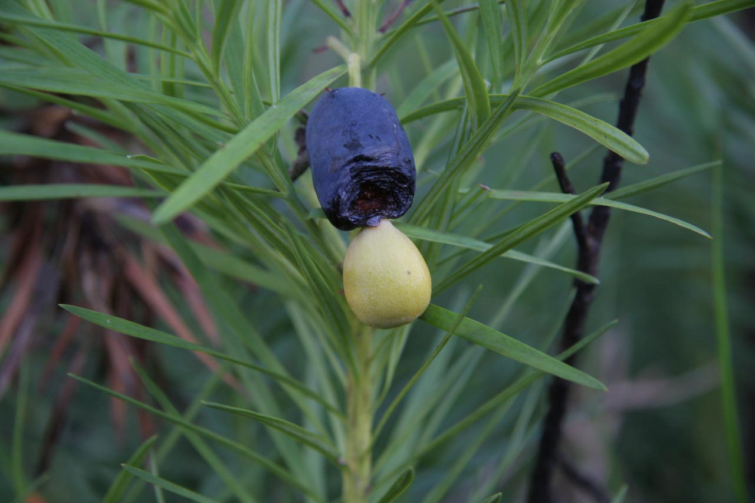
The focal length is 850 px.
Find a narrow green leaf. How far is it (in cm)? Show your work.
Pixel: (185, 345)
Edge pixels: (61, 304), (339, 411)
Apparent size = √((339 - 61)² + (411 - 304)²) = 298 px
Actual size ≈ 5.7 cm
Distance from the camera = focal length · actual size / apparent size = 850 · 5.7 / 298 = 16.3 cm
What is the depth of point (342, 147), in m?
0.151
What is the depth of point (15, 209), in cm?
26.6
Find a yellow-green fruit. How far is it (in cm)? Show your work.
Pixel: (385, 277)
Edge pixels: (374, 227), (397, 325)
Apparent size = √((397 - 374)² + (325 - 227)²) = 101 px
Actual size ≈ 1.8 cm
Distance from the camera = focal length · actual size / apparent size = 850 · 1.8 / 101 = 15.1 cm
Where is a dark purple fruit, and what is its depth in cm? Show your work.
Pixel: (359, 158)
Edge pixels: (341, 88), (376, 225)
Apparent size = √((376 - 341)² + (225 - 88)²) = 141 px
Actual size ≈ 2.5 cm
Distance from the camera = focal length · actual size / apparent size = 850 · 2.5 / 141 = 15.1 cm
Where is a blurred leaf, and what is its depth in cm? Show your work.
Pixel: (725, 350)
Edge pixels: (714, 169), (737, 502)
Apparent size = √((737 - 714)² + (502 - 169)²) = 334 px
Actual size ≈ 8.5 cm
Distance from the camera = focal length · actual size / apparent size = 850 · 8.5 / 334 = 21.6 cm
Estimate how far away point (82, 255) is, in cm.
26.1
